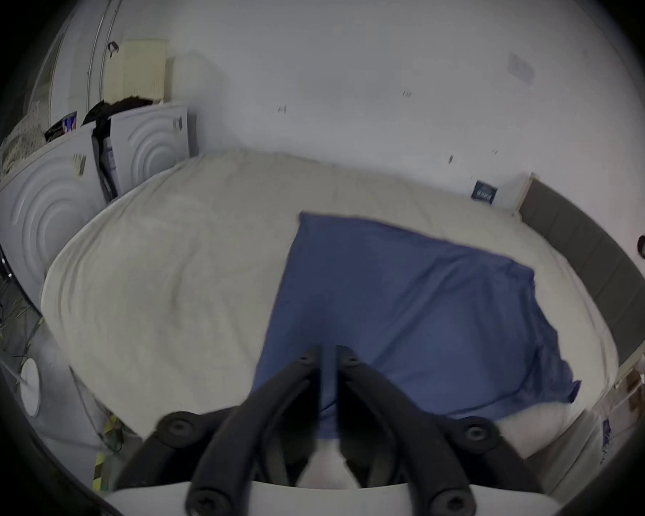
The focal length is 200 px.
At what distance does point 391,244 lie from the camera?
439 mm

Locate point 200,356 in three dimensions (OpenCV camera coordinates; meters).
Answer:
(-0.156, 0.124, 0.214)

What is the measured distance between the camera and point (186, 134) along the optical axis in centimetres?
93.5

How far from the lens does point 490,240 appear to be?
557 millimetres

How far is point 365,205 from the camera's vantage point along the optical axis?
23.24 inches

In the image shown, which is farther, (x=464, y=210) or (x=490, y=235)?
(x=464, y=210)

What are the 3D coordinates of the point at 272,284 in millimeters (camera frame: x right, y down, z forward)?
(-79, 42, 322)

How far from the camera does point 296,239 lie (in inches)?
16.41

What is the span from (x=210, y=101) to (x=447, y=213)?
1461 millimetres

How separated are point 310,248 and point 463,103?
3.851 ft

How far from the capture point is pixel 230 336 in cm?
24.3

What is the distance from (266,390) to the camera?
6.5 centimetres

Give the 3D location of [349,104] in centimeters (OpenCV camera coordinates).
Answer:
(13.3, -80.2, 87.4)

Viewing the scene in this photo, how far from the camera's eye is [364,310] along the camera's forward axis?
0.995 ft

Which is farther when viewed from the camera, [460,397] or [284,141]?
[284,141]

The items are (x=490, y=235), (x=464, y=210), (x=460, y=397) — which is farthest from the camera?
(x=464, y=210)

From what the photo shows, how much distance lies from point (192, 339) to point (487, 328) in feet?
1.590

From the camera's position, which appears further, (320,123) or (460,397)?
(320,123)

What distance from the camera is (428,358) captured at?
0.807 ft

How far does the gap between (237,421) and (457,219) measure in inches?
31.65

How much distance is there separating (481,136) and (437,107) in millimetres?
317

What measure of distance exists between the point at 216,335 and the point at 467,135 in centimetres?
136.8

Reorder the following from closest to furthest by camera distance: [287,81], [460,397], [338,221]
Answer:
[460,397] → [338,221] → [287,81]
